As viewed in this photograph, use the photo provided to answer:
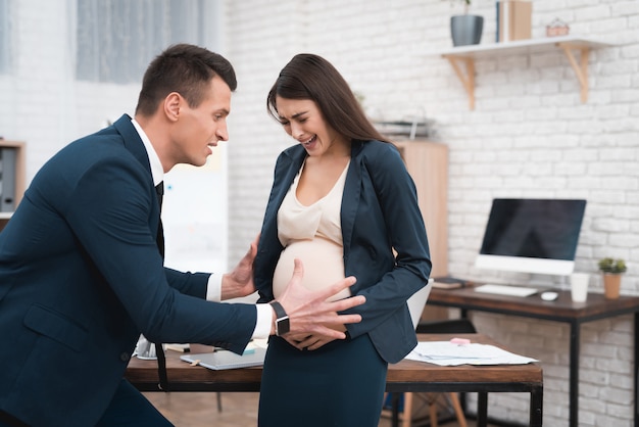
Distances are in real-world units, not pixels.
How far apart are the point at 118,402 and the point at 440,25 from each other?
354 cm

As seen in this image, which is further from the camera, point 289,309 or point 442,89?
point 442,89

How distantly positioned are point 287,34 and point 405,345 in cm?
400

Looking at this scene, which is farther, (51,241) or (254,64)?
(254,64)

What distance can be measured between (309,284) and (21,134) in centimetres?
353

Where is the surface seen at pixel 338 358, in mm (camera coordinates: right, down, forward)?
(48, 364, 2154)

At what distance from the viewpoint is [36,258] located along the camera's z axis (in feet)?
5.98

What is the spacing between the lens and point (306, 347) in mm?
2178

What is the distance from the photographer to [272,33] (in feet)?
19.8

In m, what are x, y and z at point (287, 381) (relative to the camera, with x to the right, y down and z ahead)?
(-0.08, 0.43, 2.19)

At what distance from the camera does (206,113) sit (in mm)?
2002

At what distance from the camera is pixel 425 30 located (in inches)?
202

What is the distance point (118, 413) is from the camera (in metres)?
2.12

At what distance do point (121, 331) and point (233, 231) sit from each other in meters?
4.30

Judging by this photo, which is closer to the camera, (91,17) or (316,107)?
(316,107)

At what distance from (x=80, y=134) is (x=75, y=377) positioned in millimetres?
3856

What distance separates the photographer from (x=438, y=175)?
4.95 m

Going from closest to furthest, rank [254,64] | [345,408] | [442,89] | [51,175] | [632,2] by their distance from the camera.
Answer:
[51,175] → [345,408] → [632,2] → [442,89] → [254,64]

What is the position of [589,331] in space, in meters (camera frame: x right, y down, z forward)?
(1.39, 0.61, 4.41)

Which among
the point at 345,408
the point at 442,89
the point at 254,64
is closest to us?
the point at 345,408

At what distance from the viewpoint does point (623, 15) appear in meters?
4.26

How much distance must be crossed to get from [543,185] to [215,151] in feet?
6.74

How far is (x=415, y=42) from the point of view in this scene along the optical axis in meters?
5.20
